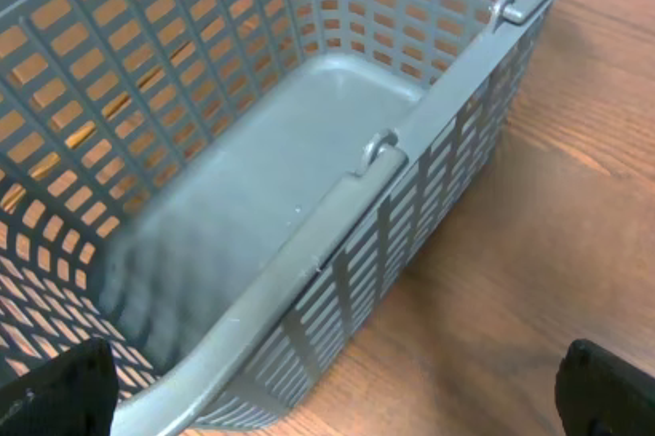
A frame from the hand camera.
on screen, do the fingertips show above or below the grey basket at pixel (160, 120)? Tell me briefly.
In the picture, the fingertips are below the grey basket at pixel (160, 120).
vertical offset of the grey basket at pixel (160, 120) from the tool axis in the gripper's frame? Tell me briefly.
Go 0.079 m down.
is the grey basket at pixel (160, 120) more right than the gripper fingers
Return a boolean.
false
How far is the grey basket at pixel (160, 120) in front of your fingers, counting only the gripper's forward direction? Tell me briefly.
Roughly 0.365 m ahead of the tips.
